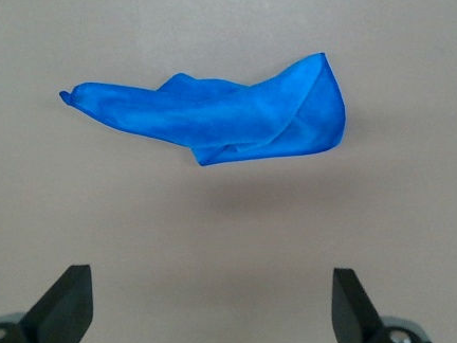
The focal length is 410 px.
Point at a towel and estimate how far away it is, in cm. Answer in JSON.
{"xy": [224, 115], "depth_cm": 48.7}
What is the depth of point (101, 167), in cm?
53.4
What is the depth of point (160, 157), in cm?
53.3
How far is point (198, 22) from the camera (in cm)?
50.3
